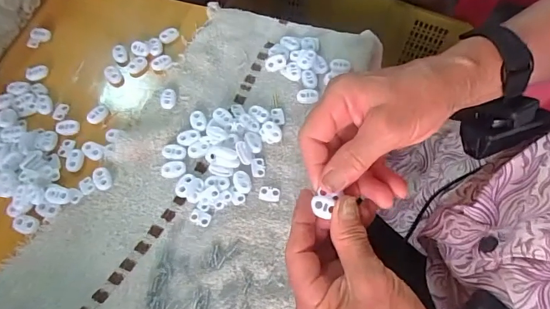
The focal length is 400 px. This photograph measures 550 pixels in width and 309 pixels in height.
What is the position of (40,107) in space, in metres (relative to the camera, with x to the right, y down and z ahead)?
(-0.234, -0.047, 0.401)

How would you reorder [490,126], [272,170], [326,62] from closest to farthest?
[490,126] < [272,170] < [326,62]

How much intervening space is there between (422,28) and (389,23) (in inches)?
2.74

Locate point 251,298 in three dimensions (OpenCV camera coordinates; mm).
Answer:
(-19, 115, 322)

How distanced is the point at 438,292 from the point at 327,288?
14.0cm

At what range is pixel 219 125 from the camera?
38.2 centimetres

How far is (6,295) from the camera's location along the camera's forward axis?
1.058 ft

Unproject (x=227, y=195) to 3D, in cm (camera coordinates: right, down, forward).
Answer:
(-4.2, 3.7, 35.8)

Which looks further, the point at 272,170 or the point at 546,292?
the point at 272,170

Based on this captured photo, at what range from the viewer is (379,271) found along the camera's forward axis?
0.257 meters

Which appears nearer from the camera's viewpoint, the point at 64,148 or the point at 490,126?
the point at 490,126

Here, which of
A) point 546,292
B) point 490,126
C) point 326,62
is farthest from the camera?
point 326,62

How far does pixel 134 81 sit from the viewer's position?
421 millimetres

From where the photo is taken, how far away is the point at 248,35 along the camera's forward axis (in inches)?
17.55

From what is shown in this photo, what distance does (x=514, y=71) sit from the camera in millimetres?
306

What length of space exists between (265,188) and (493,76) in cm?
20.5

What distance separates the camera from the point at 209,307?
0.319m

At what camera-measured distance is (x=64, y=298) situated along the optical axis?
12.70 inches

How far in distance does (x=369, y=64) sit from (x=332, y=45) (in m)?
0.046

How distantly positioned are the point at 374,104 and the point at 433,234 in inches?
5.14

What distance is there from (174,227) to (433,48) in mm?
734

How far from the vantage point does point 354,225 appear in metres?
0.278

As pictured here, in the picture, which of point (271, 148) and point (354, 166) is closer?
point (354, 166)
